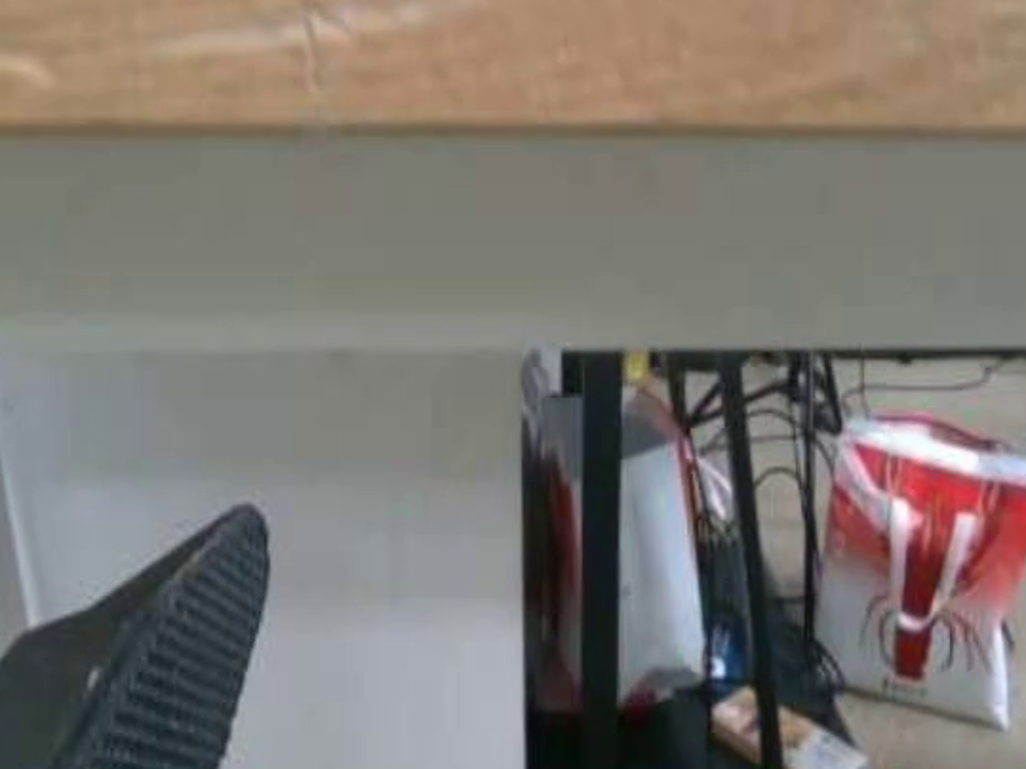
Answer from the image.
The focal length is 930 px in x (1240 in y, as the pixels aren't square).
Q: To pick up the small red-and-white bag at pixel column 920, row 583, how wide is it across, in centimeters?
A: about 27.1 cm
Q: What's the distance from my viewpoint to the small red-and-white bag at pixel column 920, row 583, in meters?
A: about 1.295 m
